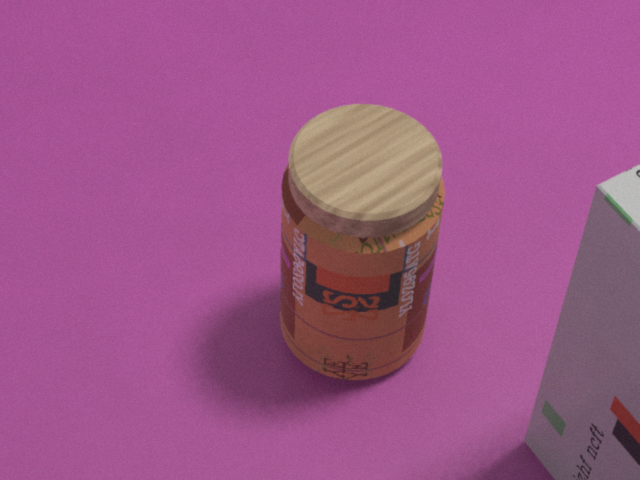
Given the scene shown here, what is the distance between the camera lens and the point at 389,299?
0.610 meters

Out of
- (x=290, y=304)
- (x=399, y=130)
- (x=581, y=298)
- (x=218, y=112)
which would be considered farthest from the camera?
(x=218, y=112)

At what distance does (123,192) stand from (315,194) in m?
0.185

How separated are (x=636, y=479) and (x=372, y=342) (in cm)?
13.2

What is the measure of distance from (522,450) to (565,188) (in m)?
0.159

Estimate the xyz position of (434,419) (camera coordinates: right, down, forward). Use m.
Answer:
(0.052, 0.082, 0.652)

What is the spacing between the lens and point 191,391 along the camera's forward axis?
2.158ft

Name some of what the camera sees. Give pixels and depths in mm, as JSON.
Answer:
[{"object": "jar", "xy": [359, 239], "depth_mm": 580}]

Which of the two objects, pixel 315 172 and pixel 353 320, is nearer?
pixel 315 172

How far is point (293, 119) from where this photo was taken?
763 mm

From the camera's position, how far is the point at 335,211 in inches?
22.41

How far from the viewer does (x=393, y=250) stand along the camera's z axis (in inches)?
22.93

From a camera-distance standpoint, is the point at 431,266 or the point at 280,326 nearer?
the point at 431,266

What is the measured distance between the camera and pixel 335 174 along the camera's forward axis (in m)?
0.580

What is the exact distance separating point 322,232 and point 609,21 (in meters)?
0.311

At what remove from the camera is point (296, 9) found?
81.5cm

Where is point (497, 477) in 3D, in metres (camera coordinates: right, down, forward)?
(0.079, 0.106, 0.635)

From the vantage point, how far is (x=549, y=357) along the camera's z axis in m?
0.590
